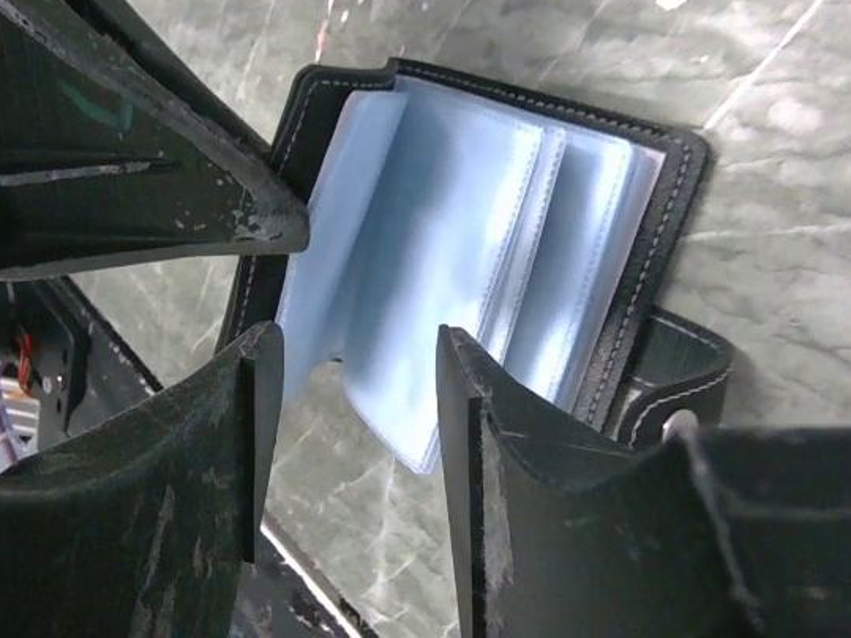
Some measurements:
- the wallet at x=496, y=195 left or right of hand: Right
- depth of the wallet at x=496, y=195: 7 inches
